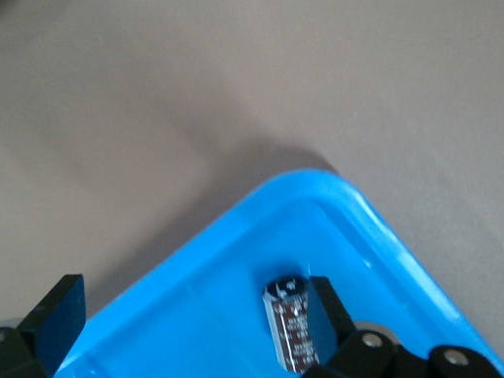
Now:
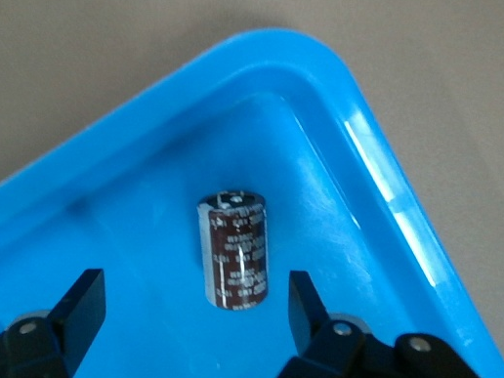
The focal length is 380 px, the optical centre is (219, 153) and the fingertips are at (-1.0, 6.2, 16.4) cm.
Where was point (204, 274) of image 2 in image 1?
[275, 345]
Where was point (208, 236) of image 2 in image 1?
[273, 319]
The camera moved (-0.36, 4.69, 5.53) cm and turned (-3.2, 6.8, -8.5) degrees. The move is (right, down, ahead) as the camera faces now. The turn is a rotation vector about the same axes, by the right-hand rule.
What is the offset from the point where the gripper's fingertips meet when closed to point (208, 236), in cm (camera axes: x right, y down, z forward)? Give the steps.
In image 1: (273, 319)
Lens distortion: small
Without the rotation = (273, 319) rotated by (3.2, -6.8, 8.5) degrees = (204, 296)
Shift in y = 296 - 236 = 60 px
Pixels from centre = 296 - 153 = 143 px
Depth = (focal length * move down - pixels from centre * move ahead) / shift = (380 * 4.69 - 143 * 5.53) / 60 = (1782.2 - 790.79) / 60 = 991.41 / 60 = 16.5 cm
Right of the camera = (x - centre x) * depth / focal length = (208 - 219) * 16.5 / 380 = -0.5 cm
Down from the camera = (y - centre y) * depth / focal length = (236 - 153) * 16.5 / 380 = 3.6 cm
Offset = (right, down, depth) - fingertips = (-0.5, 3.6, 16.5) - (-1.0, 6.2, 16.4) = (0.5, -2.6, 0.1) cm
Between the fingers? no
